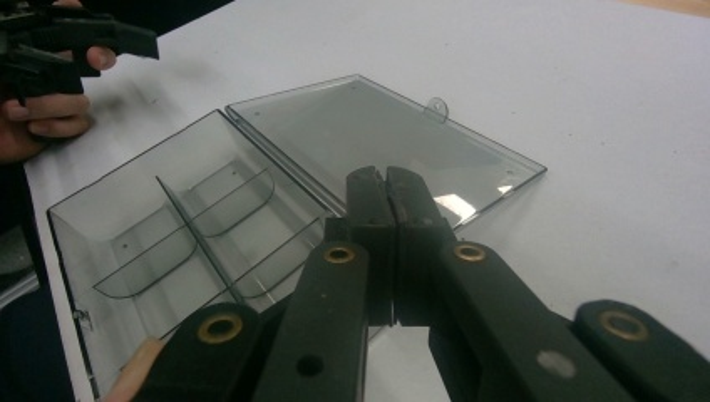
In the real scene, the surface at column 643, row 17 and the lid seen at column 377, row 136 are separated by 25.5 centimeters, point to point.
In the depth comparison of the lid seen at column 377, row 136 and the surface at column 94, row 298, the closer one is the surface at column 94, row 298.
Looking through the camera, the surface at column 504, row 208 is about 21.2 centimeters away.
